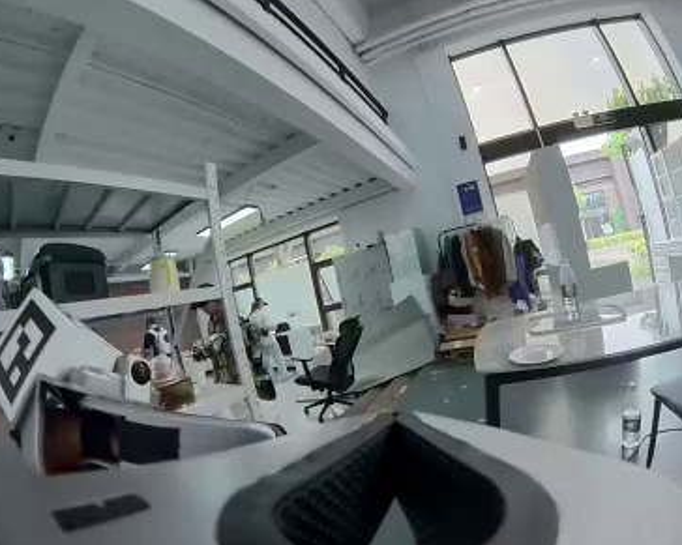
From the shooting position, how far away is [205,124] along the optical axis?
227.9 centimetres

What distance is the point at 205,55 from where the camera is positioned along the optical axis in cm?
128.9

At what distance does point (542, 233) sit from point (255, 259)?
5348 mm

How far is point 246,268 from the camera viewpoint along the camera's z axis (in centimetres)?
621.7

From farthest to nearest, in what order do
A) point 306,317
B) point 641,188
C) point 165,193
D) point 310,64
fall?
point 306,317, point 641,188, point 310,64, point 165,193

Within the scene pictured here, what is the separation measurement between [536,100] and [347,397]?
16.589 ft

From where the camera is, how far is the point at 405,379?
301.4 centimetres

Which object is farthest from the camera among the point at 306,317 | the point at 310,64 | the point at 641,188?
the point at 306,317

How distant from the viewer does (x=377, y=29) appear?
12.493 feet

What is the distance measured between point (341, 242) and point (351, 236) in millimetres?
199

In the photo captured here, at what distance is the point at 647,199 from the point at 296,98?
487.9cm

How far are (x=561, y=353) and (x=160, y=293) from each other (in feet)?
4.365

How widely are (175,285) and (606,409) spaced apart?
245.0cm

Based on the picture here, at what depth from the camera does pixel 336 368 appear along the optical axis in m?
2.885

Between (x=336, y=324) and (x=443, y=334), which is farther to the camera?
(x=336, y=324)

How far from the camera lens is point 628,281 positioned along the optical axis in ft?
5.447

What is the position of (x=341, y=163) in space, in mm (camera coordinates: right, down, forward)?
(-14, -1427, 3603)

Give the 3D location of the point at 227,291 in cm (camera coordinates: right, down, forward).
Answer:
(-47.9, 7.8, 118.2)

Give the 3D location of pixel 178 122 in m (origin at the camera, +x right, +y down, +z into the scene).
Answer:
(-1.418, -1.252, 2.162)

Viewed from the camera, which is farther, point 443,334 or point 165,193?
point 443,334

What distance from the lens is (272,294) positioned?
19.307 ft

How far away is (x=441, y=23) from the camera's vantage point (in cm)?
324.5

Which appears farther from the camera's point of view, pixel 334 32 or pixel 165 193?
pixel 334 32
